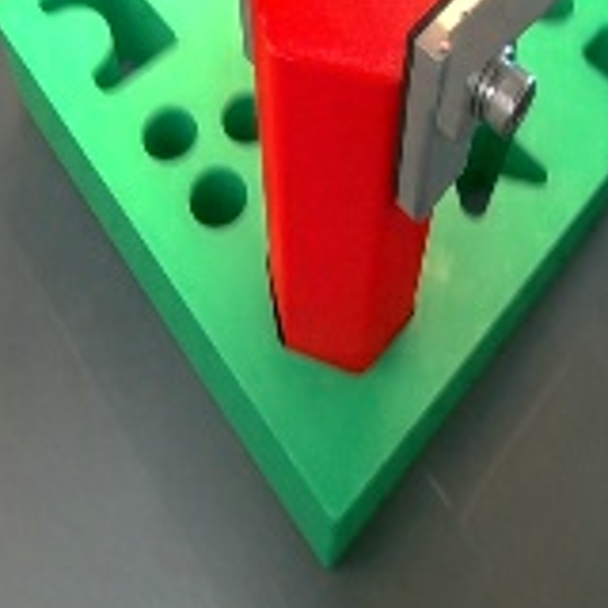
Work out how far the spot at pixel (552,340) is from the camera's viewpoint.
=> 25.1 cm
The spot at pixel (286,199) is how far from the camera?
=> 14.4 cm
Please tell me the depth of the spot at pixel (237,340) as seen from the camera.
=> 19.4 cm
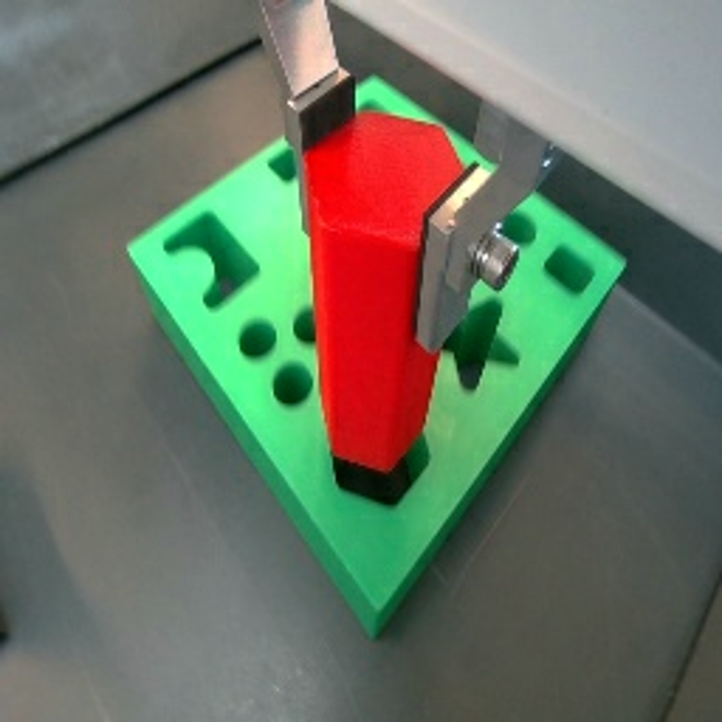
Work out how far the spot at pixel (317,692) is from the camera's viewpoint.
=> 21.3 cm
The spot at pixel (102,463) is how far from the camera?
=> 26.5 cm
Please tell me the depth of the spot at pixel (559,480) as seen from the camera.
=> 26.4 cm
